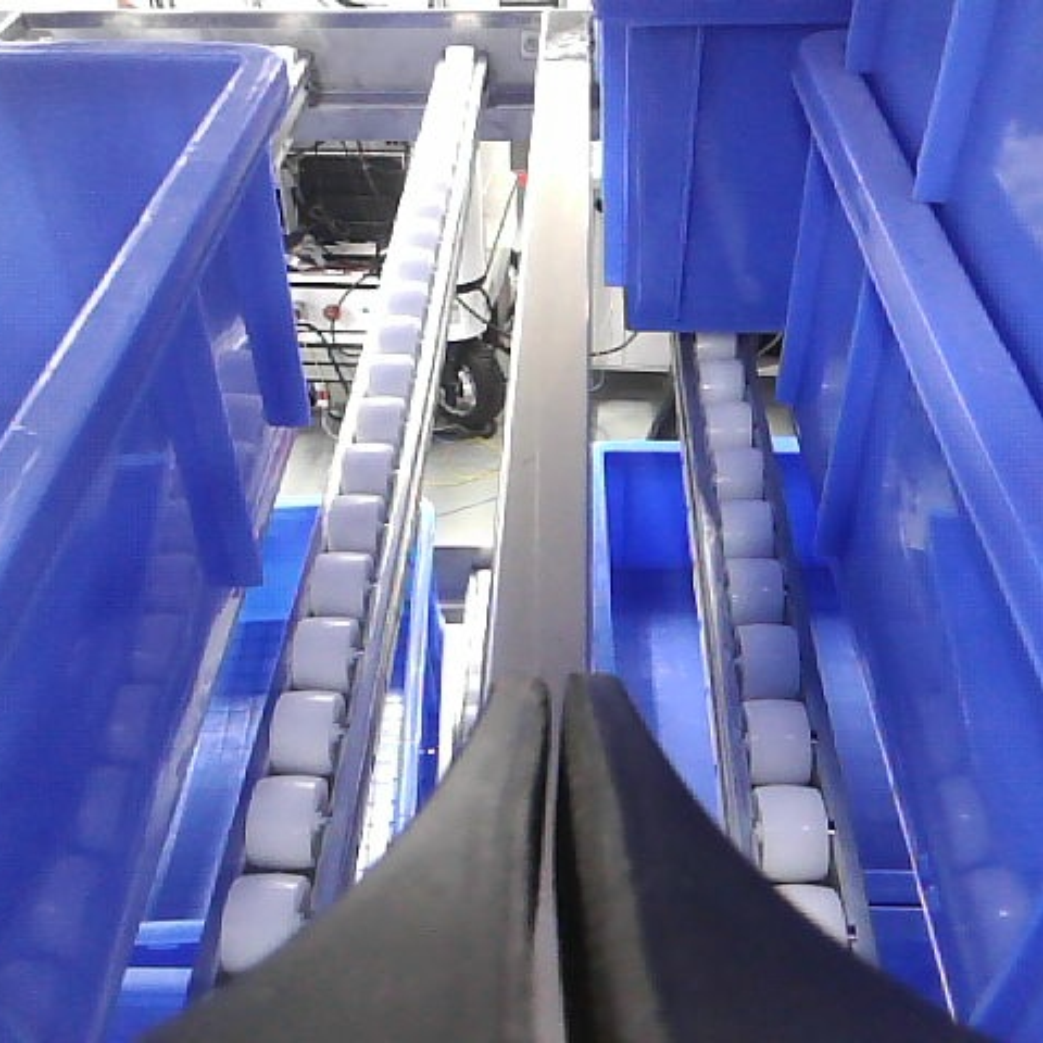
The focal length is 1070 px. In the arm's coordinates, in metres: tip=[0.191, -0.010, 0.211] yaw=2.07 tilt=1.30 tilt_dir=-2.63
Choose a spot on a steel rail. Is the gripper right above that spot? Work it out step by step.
Steel rail: pixel (548, 392)
Where the gripper would land: (551, 999)
Gap right in the image ≈ -0.001 m
Gap up in the image ≈ 0.351 m
Image right, in the arm's axes = (cos(yaw), sin(yaw)) = (cos(2.07), sin(2.07)) = (-0.479, 0.878)
Image up, in the arm's axes = (-sin(yaw), cos(yaw)) = (-0.878, -0.479)
Move = gap right * image right + gap up * image up = -0.001 * (-0.479, 0.878) + 0.351 * (-0.878, -0.479) = (-0.308, -0.169) m
Target = tip + move = (0.191, -0.010) + (-0.308, -0.169) = (-0.117, -0.179) m
Length of the move = sqrt((-0.308)^2 + (-0.169)^2) = 0.351 m
Lined up (within 0.02 m)? 0.351 >= 0.02, so no
